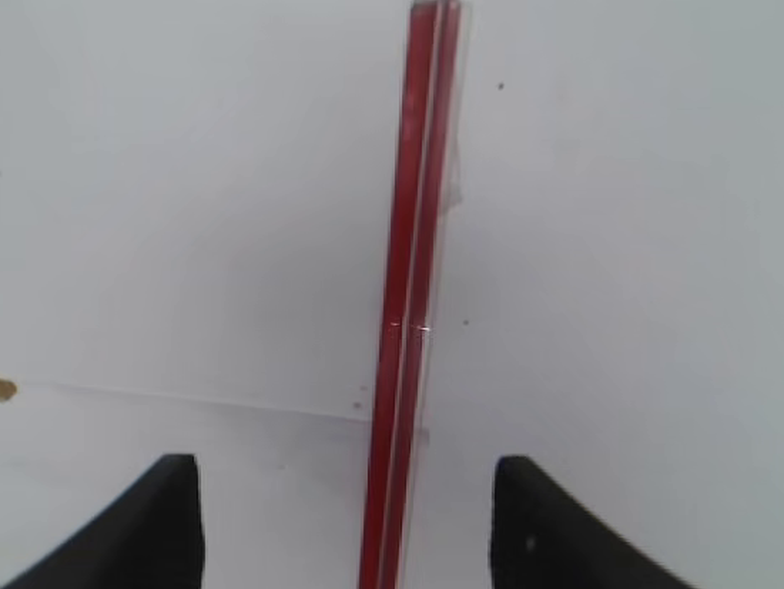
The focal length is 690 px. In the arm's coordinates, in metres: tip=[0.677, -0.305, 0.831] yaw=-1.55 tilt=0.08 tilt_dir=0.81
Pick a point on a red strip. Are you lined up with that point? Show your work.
Red strip: pixel (409, 355)
Going straight down, the gripper lands at: (360, 379)
Gap right in the picture ≈ 0.012 m
Gap up in the picture ≈ 0.007 m
Picture right, in the arm's axes = (cos(yaw), sin(yaw)) = (cos(-1.55), sin(-1.55)) = (0.021, -1.000)
Picture up, in the arm's axes = (-sin(yaw), cos(yaw)) = (1.000, 0.021)
Move = gap right × picture right + gap up × picture up = 0.012 × (0.021, -1.000) + 0.007 × (1.000, 0.021) = (0.007, -0.012) m
Goal = tip + move = (0.677, -0.305) + (0.007, -0.012) = (0.684, -0.317) m
Length of the move = √(0.007² + (-0.012)²) = 0.014 m
Lined up (within 0.02 m)? 0.014 < 0.02, so yes
